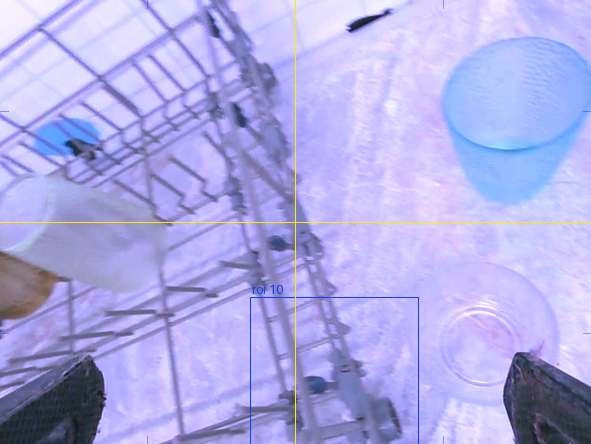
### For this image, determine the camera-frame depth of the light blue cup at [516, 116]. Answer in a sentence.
From the viewpoint of this photo, the light blue cup at [516, 116] is 30.7 cm away.

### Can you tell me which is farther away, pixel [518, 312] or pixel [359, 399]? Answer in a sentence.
Comparing pixel [518, 312] with pixel [359, 399], the object at greater depth is pixel [518, 312].

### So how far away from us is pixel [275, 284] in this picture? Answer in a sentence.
The distance between the lens and pixel [275, 284] is 18.9 cm.

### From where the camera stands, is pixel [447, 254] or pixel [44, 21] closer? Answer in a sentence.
Of the two, pixel [447, 254] and pixel [44, 21], the one nearest the camera is pixel [447, 254].

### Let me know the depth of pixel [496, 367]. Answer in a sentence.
Pixel [496, 367] sits 27.2 cm from the camera.

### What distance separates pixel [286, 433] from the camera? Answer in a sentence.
Looking through the camera, pixel [286, 433] is about 29.9 cm away.

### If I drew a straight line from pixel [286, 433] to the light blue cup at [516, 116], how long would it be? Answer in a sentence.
The estimated distance from the light blue cup at [516, 116] to pixel [286, 433] is 28.6 cm.

